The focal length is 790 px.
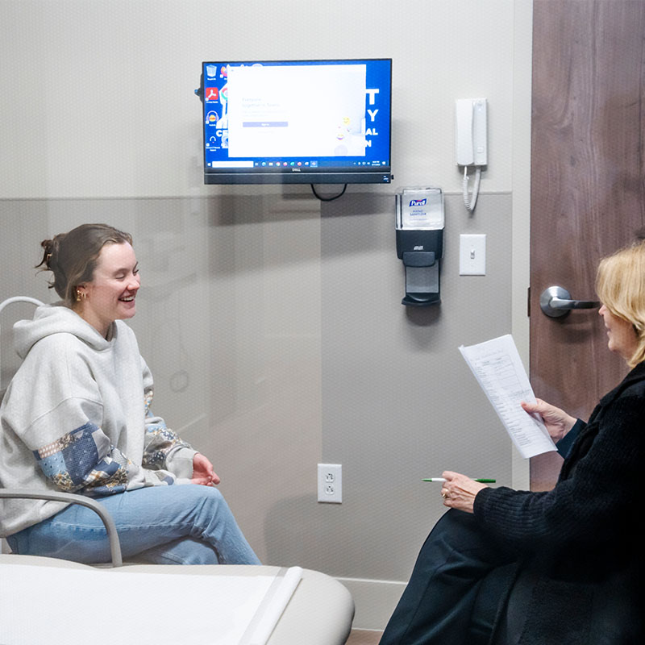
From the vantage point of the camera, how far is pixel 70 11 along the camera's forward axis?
213 centimetres

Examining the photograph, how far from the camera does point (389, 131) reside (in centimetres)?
205

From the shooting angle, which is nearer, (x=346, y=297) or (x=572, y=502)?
(x=572, y=502)

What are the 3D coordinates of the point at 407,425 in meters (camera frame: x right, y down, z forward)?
(0.24, 0.29, 2.24)

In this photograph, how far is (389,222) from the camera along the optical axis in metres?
2.19

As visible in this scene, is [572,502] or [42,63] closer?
[572,502]

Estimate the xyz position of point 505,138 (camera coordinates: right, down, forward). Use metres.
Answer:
(0.48, -0.49, 2.11)

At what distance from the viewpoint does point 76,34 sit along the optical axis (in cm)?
213

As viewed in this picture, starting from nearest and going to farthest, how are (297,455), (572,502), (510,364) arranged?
(572,502) → (510,364) → (297,455)

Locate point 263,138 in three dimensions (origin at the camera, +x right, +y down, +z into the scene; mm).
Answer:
(-158, -491, 2117)

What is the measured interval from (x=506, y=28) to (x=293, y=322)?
0.97 m

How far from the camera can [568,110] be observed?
2.05 m

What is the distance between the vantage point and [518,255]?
214 cm

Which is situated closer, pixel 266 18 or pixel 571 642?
pixel 571 642

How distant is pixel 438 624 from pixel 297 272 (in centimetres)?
105

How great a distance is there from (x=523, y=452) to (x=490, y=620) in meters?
0.48

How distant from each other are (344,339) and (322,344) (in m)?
0.07

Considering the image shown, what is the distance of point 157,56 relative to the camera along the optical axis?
217 cm

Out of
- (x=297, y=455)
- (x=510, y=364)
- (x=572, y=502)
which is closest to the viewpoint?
(x=572, y=502)

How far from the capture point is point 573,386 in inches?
84.7

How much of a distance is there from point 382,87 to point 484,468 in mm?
1070

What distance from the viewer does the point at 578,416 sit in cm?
216

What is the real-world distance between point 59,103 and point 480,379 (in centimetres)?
133
